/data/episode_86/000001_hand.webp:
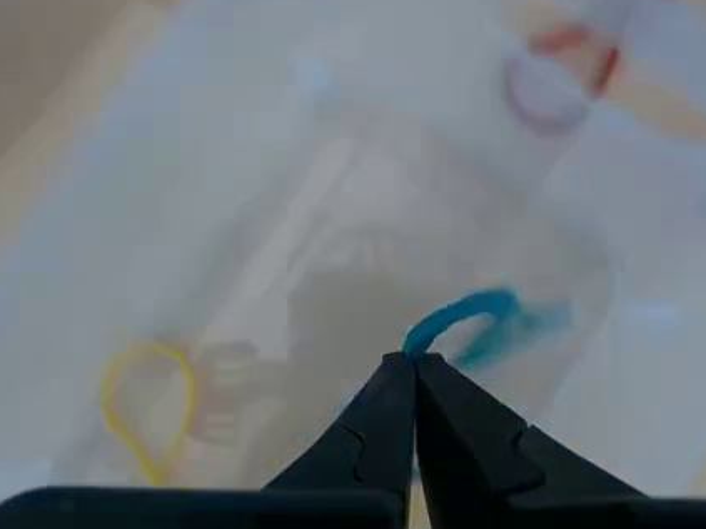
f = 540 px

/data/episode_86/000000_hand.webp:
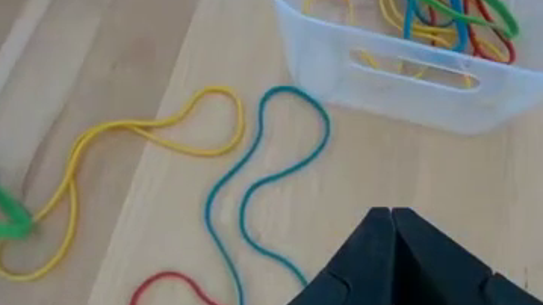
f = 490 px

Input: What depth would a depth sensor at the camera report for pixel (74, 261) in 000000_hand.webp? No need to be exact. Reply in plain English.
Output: I'd say 24 centimetres.
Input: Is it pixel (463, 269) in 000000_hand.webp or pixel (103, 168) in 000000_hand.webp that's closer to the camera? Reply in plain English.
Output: pixel (463, 269) in 000000_hand.webp
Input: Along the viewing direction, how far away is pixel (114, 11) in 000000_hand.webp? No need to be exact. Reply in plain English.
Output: I'd estimate 29 centimetres.
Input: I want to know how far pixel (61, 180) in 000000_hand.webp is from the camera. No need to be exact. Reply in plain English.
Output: I'd estimate 26 centimetres.
